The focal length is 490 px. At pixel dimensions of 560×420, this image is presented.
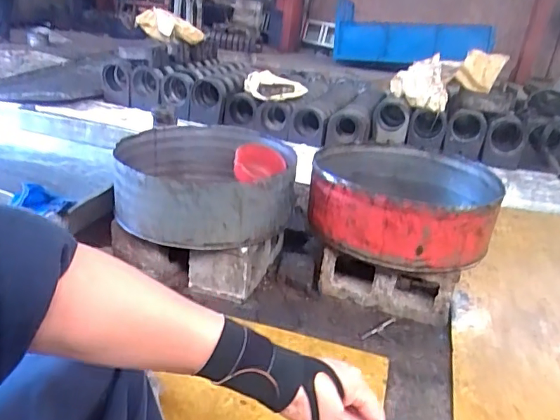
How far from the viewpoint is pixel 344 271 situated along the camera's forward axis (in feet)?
5.021

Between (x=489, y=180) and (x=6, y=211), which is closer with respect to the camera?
(x=6, y=211)

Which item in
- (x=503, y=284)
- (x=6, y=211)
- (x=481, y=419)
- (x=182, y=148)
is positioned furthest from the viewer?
(x=182, y=148)

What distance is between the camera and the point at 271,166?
168.8 cm

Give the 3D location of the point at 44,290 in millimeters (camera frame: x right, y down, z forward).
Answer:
(-148, 50, 303)

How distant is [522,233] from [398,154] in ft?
2.324

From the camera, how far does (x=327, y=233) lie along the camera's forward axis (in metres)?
1.346

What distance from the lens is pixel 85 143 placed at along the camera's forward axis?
220.4cm

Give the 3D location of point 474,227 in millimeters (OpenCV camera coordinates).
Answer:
(503, 45, 1267)

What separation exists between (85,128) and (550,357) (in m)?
1.974

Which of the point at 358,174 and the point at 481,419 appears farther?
the point at 358,174

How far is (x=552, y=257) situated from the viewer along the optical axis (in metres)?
1.777

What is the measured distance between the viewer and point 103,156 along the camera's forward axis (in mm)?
2083

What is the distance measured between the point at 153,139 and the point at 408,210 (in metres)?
0.916

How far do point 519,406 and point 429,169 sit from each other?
0.762 metres

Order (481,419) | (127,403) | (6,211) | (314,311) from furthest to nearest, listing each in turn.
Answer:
1. (314,311)
2. (481,419)
3. (127,403)
4. (6,211)

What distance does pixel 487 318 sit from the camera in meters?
1.424

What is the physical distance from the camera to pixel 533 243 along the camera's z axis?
6.151 ft

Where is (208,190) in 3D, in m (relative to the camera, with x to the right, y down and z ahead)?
(-0.181, -0.049, 1.232)

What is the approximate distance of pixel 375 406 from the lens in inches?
17.30

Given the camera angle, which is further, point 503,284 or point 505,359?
point 503,284

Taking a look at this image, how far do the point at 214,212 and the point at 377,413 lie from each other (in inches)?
34.29

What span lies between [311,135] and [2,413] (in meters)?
2.579
